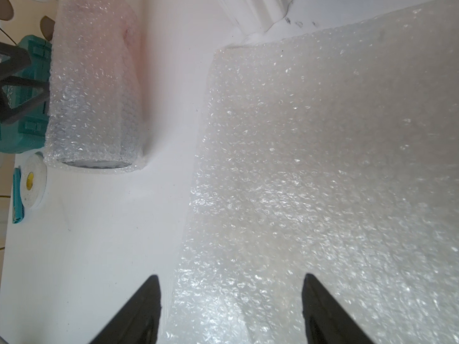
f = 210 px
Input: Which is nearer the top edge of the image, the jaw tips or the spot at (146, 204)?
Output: the spot at (146, 204)
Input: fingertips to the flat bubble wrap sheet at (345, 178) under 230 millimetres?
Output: yes
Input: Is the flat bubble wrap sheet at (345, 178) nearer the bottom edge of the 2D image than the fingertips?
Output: no
